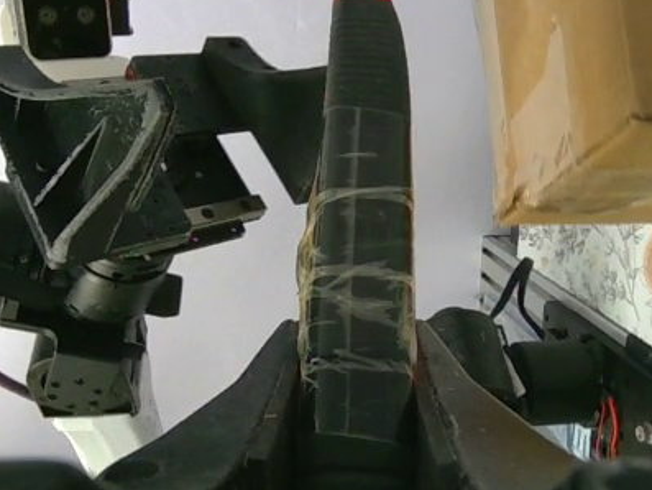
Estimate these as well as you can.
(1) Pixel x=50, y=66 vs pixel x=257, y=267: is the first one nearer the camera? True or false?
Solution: true
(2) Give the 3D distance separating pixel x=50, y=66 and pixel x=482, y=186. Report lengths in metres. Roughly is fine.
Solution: 0.56 m
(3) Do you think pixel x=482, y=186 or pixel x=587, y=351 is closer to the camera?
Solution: pixel x=587, y=351
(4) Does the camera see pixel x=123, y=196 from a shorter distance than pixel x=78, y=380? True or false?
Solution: true
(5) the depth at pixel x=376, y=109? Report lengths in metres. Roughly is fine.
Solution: 0.13 m
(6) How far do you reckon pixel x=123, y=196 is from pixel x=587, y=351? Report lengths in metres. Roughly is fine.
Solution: 0.38 m
